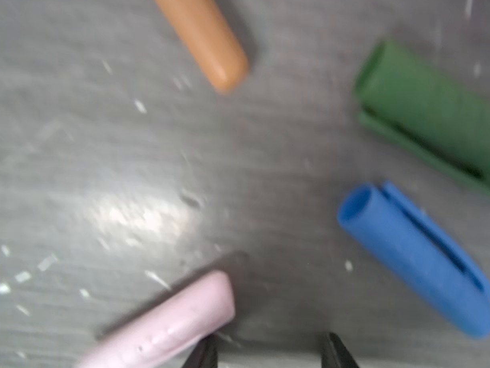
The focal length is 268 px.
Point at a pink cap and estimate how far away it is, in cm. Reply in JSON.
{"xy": [158, 332], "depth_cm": 8.5}
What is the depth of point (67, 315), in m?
0.09
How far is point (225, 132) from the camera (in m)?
0.07
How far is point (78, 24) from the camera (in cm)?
6.4
